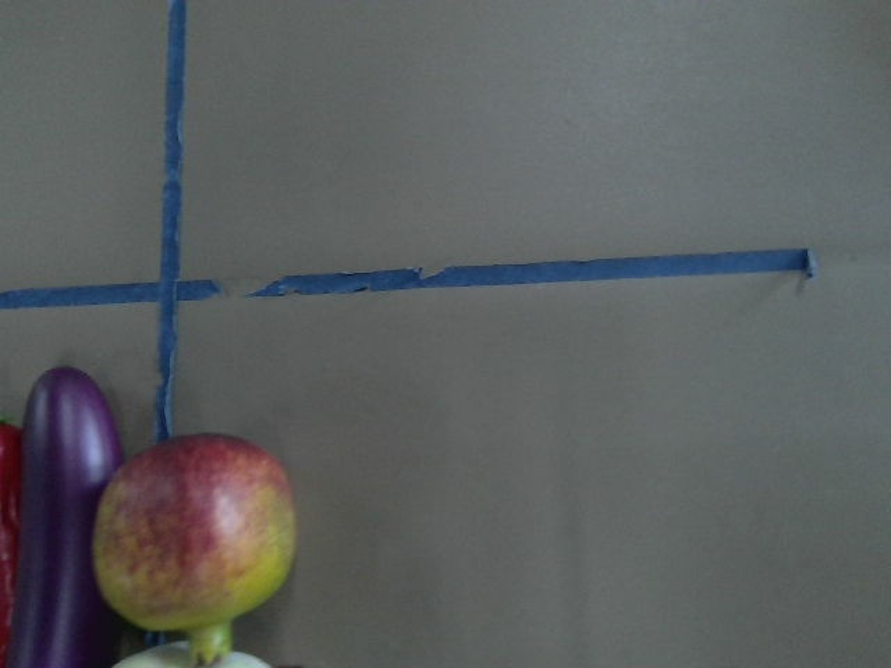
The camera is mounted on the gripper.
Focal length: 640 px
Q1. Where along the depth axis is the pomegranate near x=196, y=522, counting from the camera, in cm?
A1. 23.2

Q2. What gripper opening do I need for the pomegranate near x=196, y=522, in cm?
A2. 7.7

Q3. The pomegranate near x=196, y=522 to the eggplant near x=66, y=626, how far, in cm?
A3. 9.4

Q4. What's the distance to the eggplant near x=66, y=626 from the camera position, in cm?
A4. 26.7

